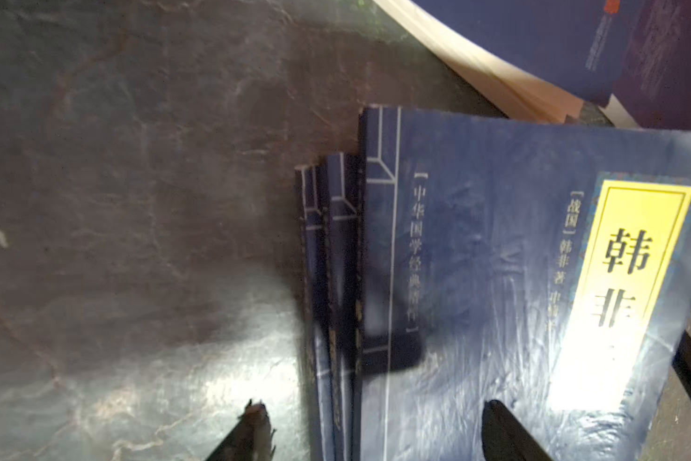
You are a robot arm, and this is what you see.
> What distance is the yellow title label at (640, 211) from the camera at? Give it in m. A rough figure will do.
0.12 metres.
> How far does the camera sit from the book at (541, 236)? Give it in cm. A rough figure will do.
12 centimetres.
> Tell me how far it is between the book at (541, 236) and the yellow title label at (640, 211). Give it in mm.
39 millimetres.
